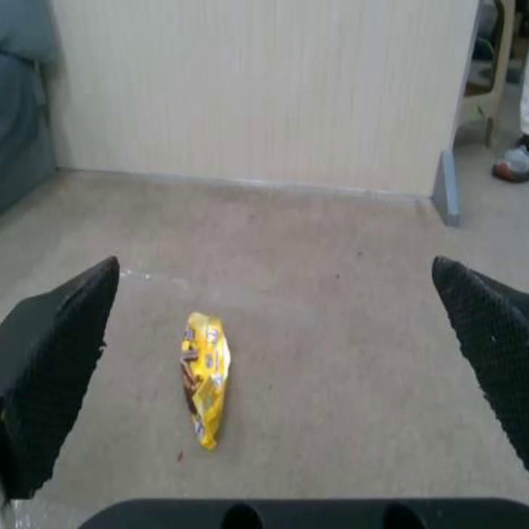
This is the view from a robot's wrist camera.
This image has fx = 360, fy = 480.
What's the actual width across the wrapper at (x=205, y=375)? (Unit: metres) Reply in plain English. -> The width of the wrapper at (x=205, y=375) is 0.068 metres.
